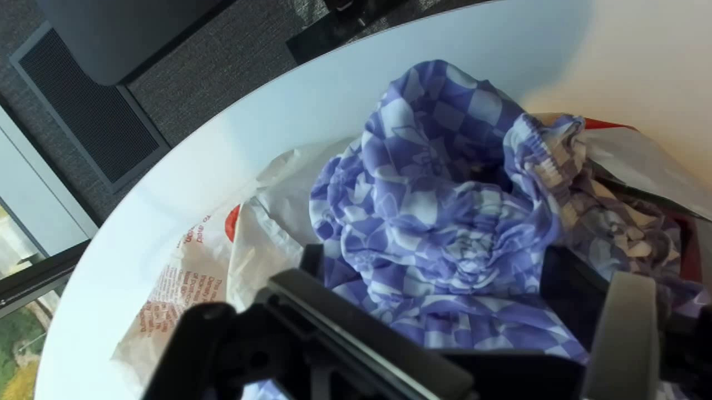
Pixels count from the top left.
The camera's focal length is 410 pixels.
range to the spot at x=219, y=33 (inches) = 40.8
distance from the spot at x=219, y=33 to the spot at x=187, y=258 (inches) = 35.6
closest between the spot at x=217, y=196 and the spot at x=365, y=105 = spot at x=365, y=105
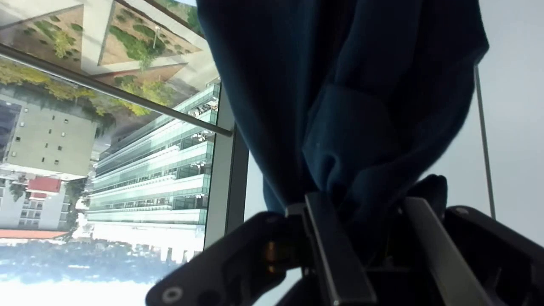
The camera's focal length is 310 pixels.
range to the spot at x=376, y=141 (inches) = 4.9
distance from the spot at x=376, y=141 to the spot at x=358, y=152 (inches) = 0.3
closest between the spot at x=347, y=262 and the spot at x=358, y=152 = spot at x=347, y=262
